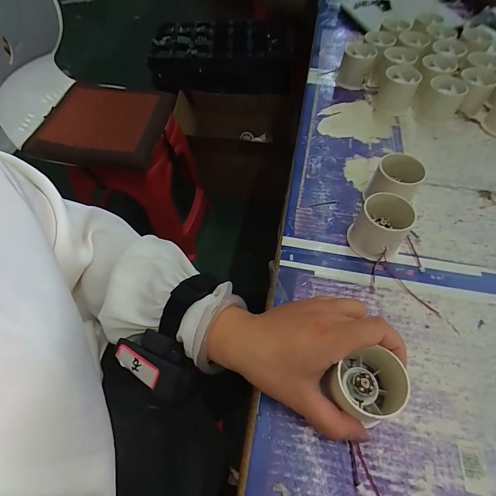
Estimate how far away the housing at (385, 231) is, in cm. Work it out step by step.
Edge pixels: (399, 196), (362, 257)
Real span ≈ 7.5 cm
Span in the image = sqrt((399 - 362)^2 + (257 - 196)^2) = 71 px
Focal length ≈ 310 px
Distance from the camera = focal length * real span / span in the image = 310 * 7.5 / 71 = 32.7 cm
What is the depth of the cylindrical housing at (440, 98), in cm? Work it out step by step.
Edge pixels: (452, 76), (421, 121)
Real span ≈ 8.2 cm
Span in the image = sqrt((452 - 421)^2 + (121 - 76)^2) = 55 px
Distance from the camera = focal length * real span / span in the image = 310 * 8.2 / 55 = 46.2 cm
